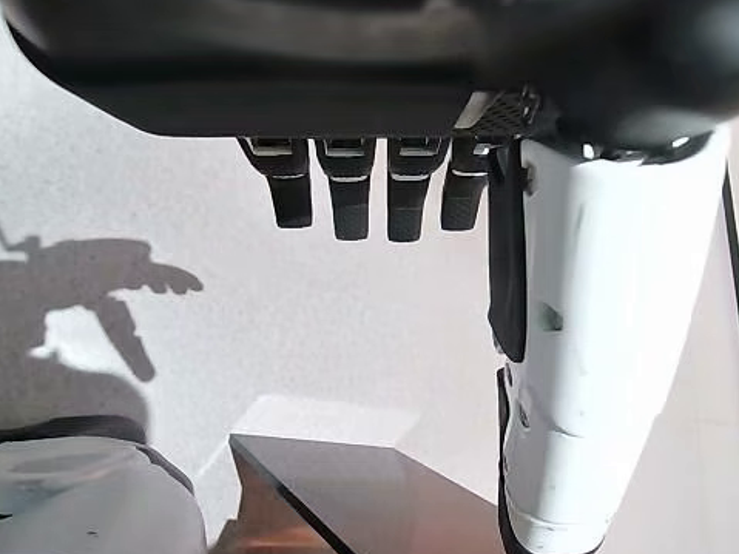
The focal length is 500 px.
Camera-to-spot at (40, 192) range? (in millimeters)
581 millimeters

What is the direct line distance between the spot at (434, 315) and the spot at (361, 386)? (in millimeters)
195 millimeters

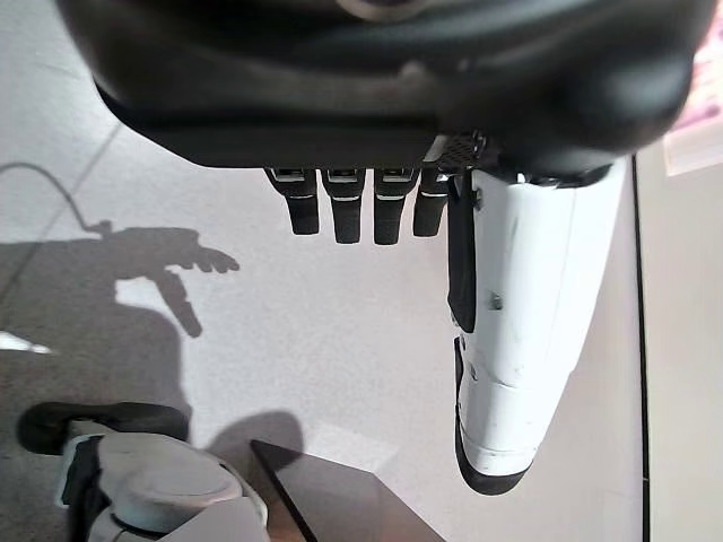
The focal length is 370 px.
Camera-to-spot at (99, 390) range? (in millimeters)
487 millimeters

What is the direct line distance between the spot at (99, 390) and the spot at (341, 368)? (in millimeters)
378 millimeters

